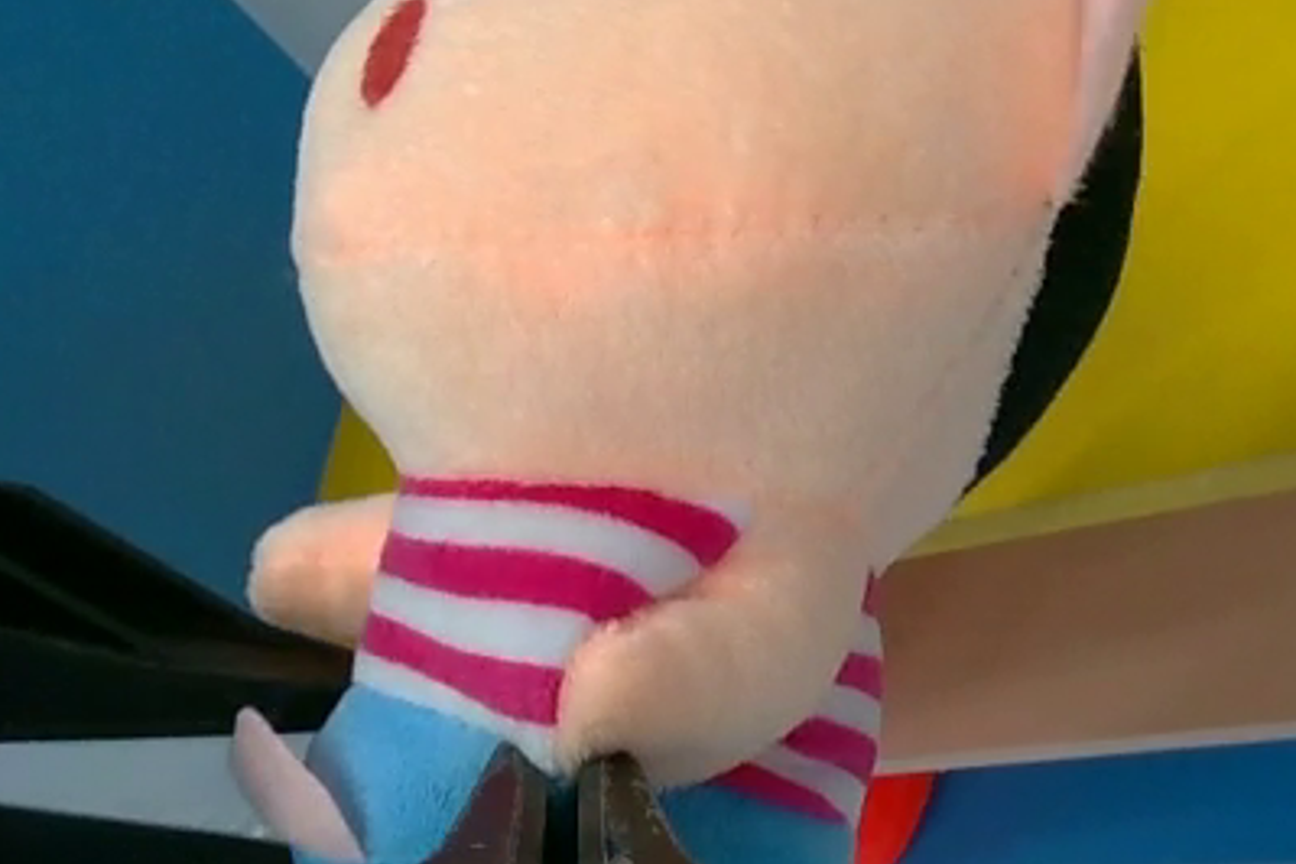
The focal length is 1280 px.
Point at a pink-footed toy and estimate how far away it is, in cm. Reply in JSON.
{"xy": [690, 164], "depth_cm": 12.5}
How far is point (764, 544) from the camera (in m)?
0.144
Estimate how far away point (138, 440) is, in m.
0.369
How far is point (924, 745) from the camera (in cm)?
40.2
